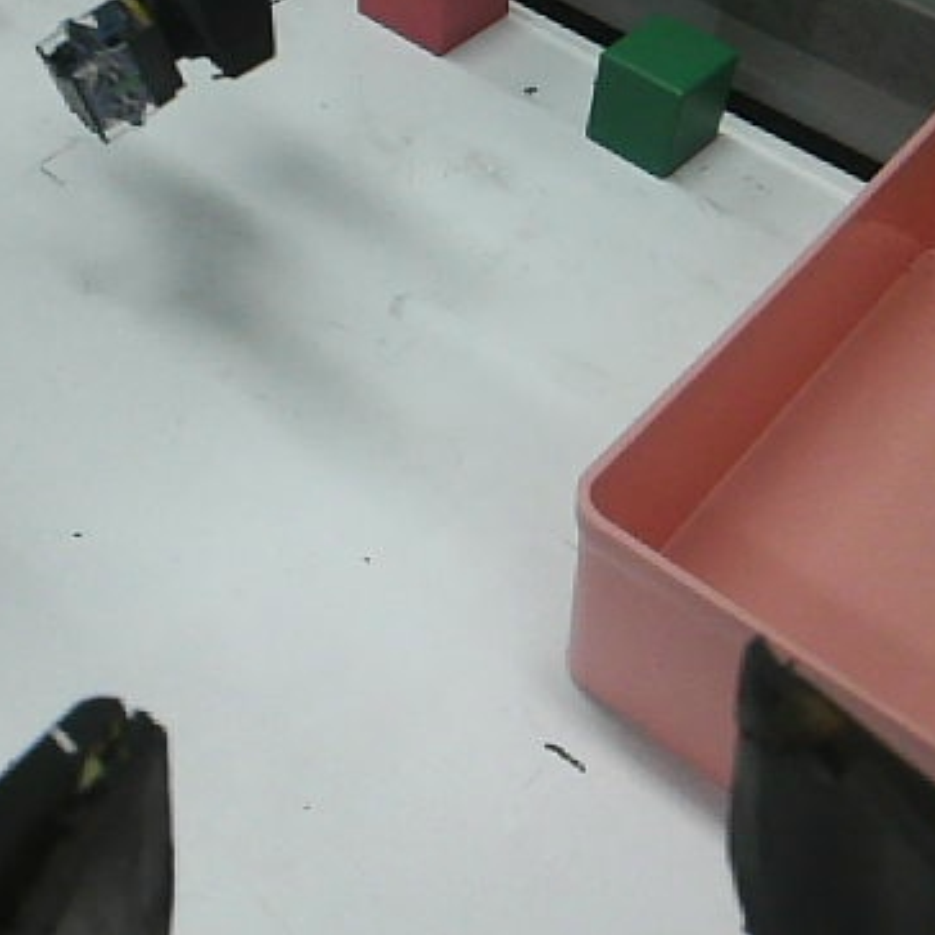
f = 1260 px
width across the green cube:
67 mm
the green cube distance from lens:
588 mm
